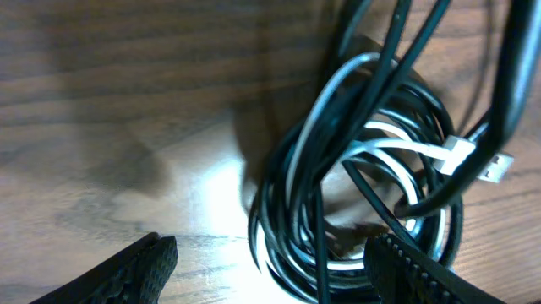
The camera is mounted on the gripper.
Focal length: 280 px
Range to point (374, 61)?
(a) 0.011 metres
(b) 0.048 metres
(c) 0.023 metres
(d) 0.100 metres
(d)
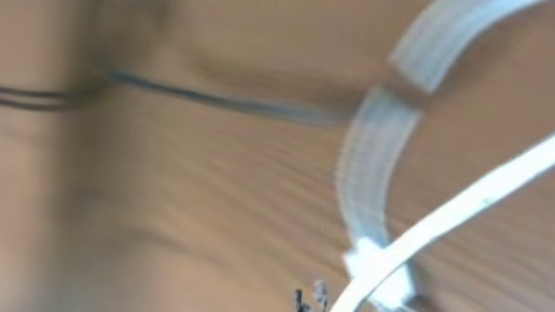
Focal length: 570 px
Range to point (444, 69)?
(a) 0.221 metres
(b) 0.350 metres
(a)
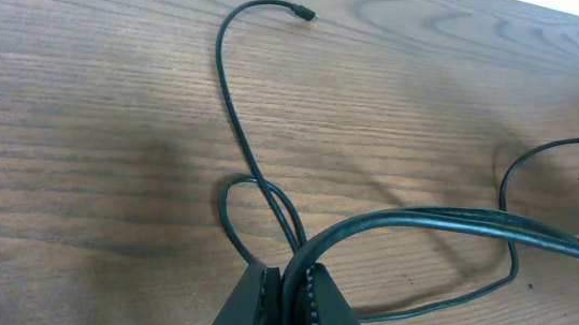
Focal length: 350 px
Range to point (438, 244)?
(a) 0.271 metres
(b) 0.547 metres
(a)
